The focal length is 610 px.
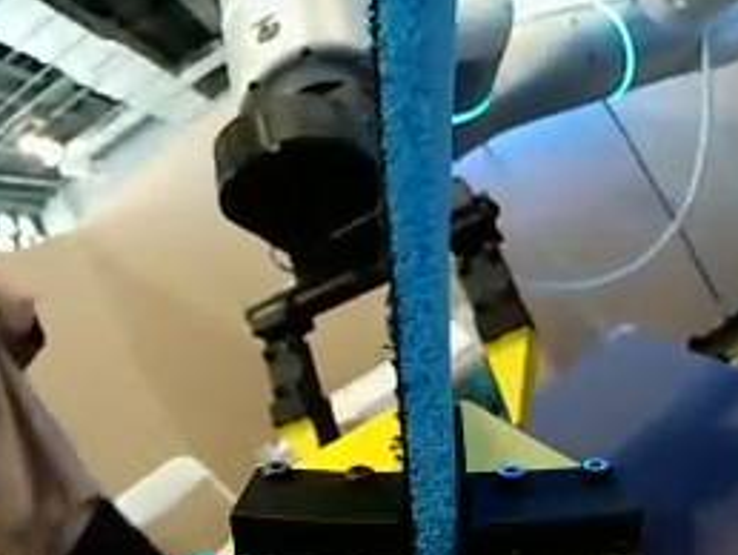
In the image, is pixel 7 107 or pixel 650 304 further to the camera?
pixel 7 107

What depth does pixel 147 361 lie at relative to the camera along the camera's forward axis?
8.303 feet

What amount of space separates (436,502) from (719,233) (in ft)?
7.696

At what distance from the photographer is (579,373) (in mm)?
925

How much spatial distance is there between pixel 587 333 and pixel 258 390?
4.324ft

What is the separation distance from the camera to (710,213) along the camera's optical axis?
6.573 ft

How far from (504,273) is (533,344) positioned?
0.033 meters

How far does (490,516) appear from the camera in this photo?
3.06 inches

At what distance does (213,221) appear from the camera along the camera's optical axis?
2405 millimetres

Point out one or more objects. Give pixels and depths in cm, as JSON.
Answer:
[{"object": "insole", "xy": [424, 50], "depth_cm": 5.3}]

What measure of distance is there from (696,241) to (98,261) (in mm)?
2480

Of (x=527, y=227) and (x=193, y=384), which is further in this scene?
(x=193, y=384)

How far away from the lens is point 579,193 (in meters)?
2.029

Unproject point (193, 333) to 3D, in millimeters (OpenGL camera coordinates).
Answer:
(-741, -250, -2482)

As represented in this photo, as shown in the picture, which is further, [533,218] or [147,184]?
[147,184]

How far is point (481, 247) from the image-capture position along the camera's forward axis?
26.0 cm

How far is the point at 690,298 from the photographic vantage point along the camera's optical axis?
207.1 centimetres

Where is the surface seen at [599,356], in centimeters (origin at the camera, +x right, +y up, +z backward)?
(36.8, -13.7, -93.0)
